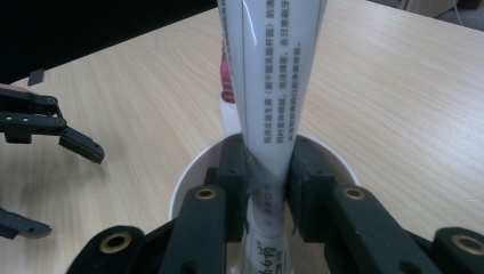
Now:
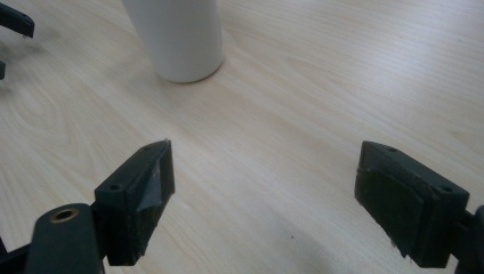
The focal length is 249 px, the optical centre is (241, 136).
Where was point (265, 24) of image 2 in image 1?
[389, 210]
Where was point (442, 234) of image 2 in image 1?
on the gripper
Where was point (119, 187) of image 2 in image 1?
on the gripper
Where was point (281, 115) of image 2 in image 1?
out of view
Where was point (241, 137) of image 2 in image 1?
out of view
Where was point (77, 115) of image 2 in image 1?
out of view
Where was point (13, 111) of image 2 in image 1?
out of view
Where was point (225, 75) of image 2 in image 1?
out of view
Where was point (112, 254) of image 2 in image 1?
on the gripper
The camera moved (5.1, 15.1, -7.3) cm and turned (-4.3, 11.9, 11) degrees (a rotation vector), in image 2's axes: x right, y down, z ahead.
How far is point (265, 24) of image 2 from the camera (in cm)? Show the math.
Match in image 1: (389, 210)
Lens distortion: small
Without the rotation = (389, 210) rotated by (4.3, -11.9, -11) degrees = (333, 163)
Shift in y = 163 − 24 = 139 px
Pixels from centre = 163 − 136 = 27 px
Depth = (focal length × move down − pixels from centre × move ahead) ÷ shift = (249 × 15.1 − 27 × (-7.3)) ÷ 139 = (3759.9 − (-197.1)) ÷ 139 = 3957 ÷ 139 = 28.5 cm
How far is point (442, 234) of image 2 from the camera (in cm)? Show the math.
Match in image 1: it moves with the camera, so can't triangulate
Estimated depth ≈ 6.6 cm
